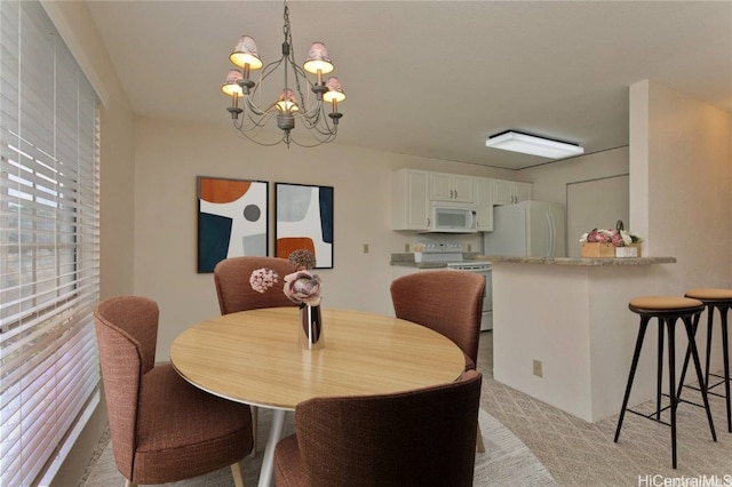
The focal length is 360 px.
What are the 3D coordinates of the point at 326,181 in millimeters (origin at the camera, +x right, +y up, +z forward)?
(-448, 707, 4109)

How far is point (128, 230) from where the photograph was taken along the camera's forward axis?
3.01 meters

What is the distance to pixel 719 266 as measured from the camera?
3135mm

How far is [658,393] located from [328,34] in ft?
9.27

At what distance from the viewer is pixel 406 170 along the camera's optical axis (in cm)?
435

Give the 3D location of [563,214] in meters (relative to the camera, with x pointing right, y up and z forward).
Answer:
(2.66, 0.39, 4.88)

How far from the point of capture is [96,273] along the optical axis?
6.72 ft

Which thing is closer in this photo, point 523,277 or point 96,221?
point 96,221

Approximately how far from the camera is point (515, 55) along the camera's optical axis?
2248 millimetres

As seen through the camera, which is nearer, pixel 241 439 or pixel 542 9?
pixel 241 439

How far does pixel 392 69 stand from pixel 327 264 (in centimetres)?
224

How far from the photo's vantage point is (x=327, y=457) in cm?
67

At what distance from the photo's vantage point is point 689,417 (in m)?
2.32

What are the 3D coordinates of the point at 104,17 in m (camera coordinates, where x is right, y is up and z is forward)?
(-1.35, 1.16, 1.87)

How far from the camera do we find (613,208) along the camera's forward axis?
173 inches

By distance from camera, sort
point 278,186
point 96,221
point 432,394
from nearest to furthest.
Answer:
point 432,394 → point 96,221 → point 278,186

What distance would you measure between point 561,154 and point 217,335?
416 centimetres

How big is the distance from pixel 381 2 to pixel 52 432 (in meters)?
2.31

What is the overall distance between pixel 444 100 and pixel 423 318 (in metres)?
1.86

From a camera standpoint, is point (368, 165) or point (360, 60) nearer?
point (360, 60)

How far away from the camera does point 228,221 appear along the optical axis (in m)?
3.57

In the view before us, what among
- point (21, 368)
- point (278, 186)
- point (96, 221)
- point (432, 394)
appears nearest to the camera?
point (432, 394)

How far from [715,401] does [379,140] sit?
3.57 metres
